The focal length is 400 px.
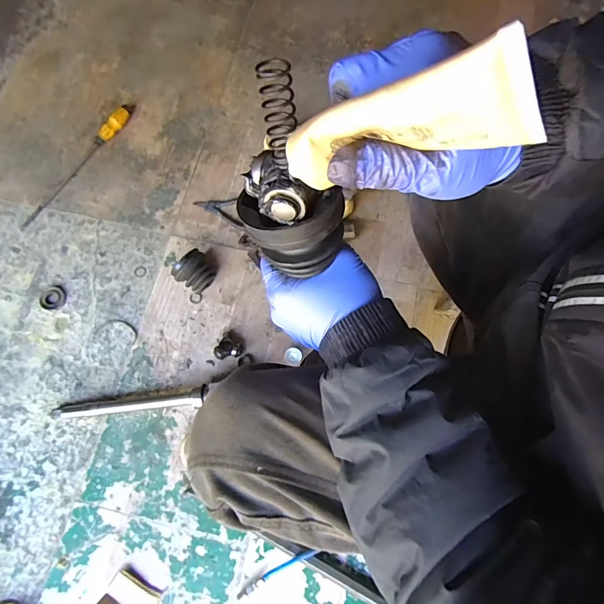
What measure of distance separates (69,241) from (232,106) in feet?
1.859

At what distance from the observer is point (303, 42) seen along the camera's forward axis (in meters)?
1.197

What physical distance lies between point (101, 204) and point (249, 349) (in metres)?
0.559

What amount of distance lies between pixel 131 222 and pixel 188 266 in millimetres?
248

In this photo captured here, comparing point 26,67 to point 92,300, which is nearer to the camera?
point 92,300

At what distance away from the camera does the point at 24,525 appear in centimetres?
79.9

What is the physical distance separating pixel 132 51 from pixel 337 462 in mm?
1403

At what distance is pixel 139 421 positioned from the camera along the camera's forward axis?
0.858 meters

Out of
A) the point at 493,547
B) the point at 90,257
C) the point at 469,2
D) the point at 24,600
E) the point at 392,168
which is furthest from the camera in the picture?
the point at 469,2

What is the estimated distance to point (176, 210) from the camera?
1.013 m

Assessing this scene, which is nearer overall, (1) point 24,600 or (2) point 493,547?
(2) point 493,547

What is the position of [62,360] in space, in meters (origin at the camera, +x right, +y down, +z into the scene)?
(-0.543, 0.134, 0.911)

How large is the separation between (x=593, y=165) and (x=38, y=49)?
156.7 cm

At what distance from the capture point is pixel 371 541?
0.268m

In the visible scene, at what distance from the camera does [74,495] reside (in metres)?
0.813

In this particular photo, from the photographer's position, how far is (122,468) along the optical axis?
32.64 inches

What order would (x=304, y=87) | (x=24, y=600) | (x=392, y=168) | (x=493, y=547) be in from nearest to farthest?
(x=392, y=168), (x=493, y=547), (x=24, y=600), (x=304, y=87)

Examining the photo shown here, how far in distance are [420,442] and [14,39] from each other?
5.566 feet

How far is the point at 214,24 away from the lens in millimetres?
1232

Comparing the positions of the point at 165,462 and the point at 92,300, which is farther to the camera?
the point at 92,300

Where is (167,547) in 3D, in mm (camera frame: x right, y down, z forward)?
(-264, 481, 785)

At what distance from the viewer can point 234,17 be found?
1243 mm

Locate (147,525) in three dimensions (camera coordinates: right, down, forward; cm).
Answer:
(-31.0, 44.7, 80.2)
